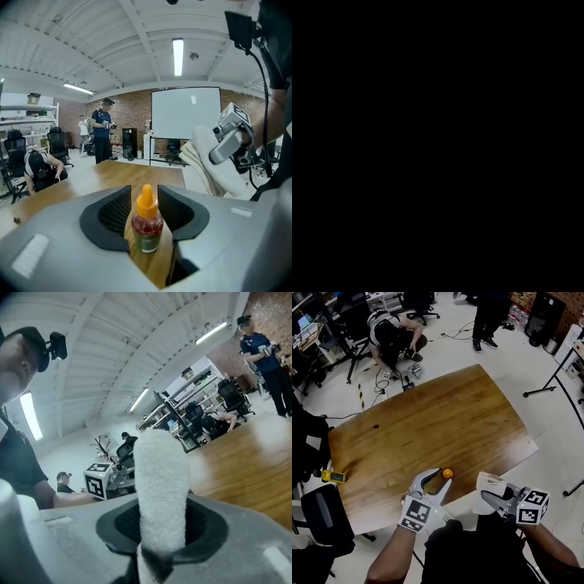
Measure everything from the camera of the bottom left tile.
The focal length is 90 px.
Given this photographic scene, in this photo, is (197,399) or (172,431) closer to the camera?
(172,431)

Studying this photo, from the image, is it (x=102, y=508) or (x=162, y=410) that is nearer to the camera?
(x=102, y=508)

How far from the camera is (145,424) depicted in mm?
4545

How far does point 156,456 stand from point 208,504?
0.061 meters

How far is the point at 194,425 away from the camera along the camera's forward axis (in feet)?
7.719

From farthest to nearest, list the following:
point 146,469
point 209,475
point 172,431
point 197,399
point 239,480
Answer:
point 197,399 > point 172,431 > point 209,475 > point 239,480 > point 146,469

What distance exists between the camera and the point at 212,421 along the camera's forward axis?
1.116 meters

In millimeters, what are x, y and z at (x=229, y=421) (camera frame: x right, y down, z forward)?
(1207, -277, 1076)

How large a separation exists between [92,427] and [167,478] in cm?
366.3

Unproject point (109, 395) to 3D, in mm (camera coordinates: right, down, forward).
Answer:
(-1161, -1309, 2865)

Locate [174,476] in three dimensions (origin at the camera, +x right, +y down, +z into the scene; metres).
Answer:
(0.021, 0.029, 0.066)

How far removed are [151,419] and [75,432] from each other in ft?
10.110

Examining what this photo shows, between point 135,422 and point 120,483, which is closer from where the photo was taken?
point 120,483

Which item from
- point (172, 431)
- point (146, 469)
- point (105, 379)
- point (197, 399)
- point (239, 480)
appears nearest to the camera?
point (146, 469)

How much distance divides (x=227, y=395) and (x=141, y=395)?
272.4 centimetres

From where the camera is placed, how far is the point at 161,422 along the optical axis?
357.1 centimetres

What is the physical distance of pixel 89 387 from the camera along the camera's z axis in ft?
7.145

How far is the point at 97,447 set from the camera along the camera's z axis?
2996 millimetres

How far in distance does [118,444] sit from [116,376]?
7.027ft

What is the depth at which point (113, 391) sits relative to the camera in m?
2.739

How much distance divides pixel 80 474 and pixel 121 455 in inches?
78.94

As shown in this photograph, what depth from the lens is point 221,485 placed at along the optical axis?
228 mm

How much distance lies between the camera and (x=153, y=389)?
3951mm
